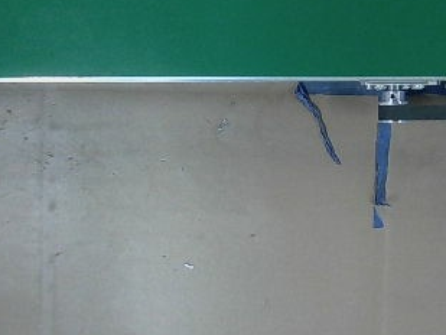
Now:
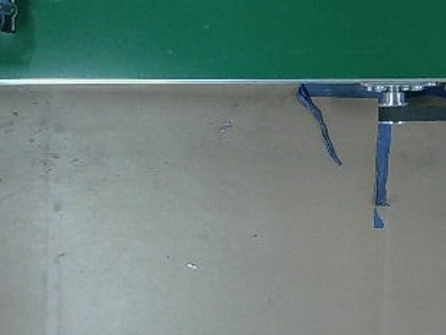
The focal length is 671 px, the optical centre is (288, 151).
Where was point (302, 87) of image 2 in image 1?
[301, 85]
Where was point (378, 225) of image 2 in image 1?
[378, 226]
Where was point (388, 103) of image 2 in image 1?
[388, 101]
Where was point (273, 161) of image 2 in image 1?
[271, 159]
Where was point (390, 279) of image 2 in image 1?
[389, 279]
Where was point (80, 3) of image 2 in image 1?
[74, 0]
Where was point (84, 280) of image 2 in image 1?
[79, 280]
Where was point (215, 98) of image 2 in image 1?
[213, 96]
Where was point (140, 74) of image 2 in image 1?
[136, 72]
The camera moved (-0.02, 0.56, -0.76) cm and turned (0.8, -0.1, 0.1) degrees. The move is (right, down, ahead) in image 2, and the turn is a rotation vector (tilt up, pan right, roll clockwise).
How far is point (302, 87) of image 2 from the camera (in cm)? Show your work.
Match in image 1: (301, 85)
Lens distortion: small
Without the rotation = (301, 85) rotated by (-0.8, 0.1, -0.1) degrees = (302, 94)
Parallax in y = 94 − 87 = 7 px, too small to triangulate
Estimated depth ≈ 49.3 cm
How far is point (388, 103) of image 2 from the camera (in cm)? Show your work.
Match in image 1: (388, 101)
Lens distortion: small
Without the rotation = (388, 101) rotated by (-0.8, 0.1, -0.1) degrees = (389, 110)
Parallax in y = 110 − 103 = 7 px, too small to triangulate
Estimated depth ≈ 44.8 cm
